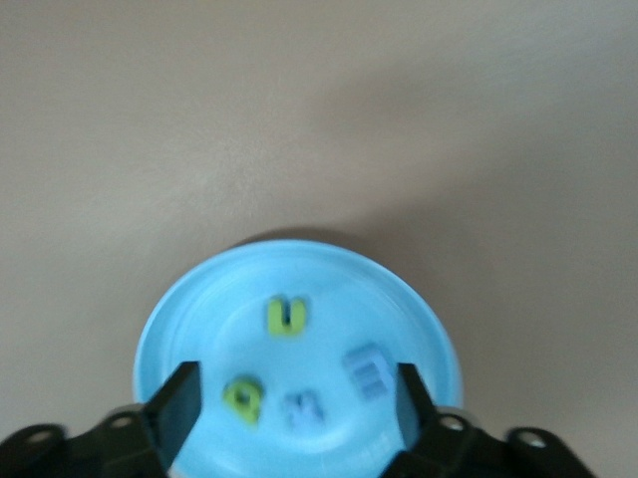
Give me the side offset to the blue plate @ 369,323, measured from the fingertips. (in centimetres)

Right: 4.0 centimetres

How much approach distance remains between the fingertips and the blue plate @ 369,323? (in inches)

3.3 inches

